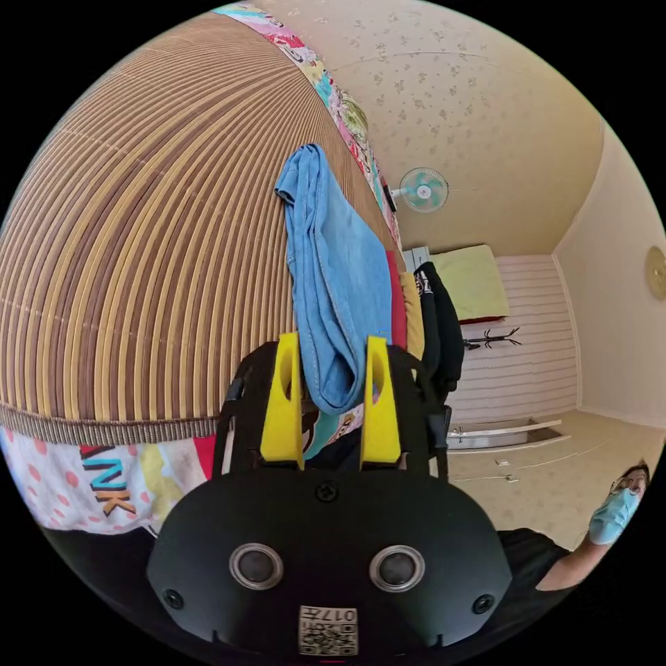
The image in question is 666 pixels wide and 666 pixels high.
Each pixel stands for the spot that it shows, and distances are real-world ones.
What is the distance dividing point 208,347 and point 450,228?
9.176 ft

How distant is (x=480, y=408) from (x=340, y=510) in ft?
10.632

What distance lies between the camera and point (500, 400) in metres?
2.208

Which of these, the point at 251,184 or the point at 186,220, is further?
the point at 251,184

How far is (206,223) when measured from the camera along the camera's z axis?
0.348 ft

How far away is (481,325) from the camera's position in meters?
2.397

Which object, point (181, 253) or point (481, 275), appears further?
point (481, 275)

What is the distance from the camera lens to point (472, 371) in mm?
2446

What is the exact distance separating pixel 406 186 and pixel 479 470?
7.888 ft

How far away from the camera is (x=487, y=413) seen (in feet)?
7.437

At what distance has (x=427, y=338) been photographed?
539 mm

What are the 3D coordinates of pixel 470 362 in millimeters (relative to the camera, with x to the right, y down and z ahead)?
(1944, 301, 2478)

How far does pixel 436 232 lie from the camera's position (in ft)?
6.914

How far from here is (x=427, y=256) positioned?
235.6 centimetres

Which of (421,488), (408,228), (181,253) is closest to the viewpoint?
(421,488)

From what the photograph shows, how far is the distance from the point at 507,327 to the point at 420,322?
284.4 centimetres

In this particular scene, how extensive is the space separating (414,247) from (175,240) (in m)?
2.917

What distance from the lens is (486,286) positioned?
208.7 cm

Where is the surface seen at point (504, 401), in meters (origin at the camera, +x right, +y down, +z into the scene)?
(2.468, 0.874, 2.176)

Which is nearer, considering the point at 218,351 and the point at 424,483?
the point at 424,483

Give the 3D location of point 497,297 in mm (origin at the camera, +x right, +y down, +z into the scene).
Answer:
(2094, -570, 2010)

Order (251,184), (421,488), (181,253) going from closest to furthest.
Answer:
(421,488)
(181,253)
(251,184)

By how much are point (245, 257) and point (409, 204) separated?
1748 mm
